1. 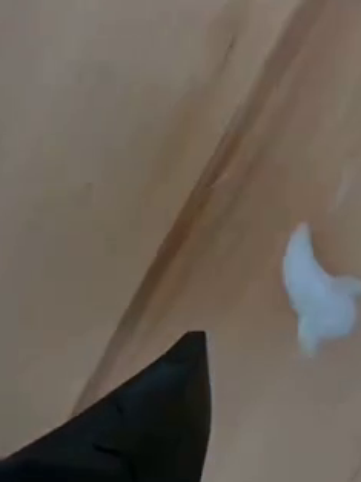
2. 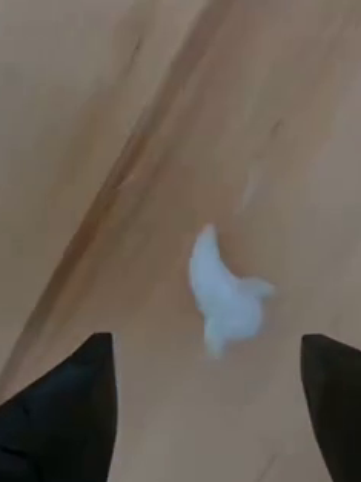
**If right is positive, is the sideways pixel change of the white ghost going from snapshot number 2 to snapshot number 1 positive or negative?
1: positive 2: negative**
1: positive

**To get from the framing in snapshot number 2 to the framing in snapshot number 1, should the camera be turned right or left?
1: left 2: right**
1: left

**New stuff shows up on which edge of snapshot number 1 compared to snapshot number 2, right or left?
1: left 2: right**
1: left

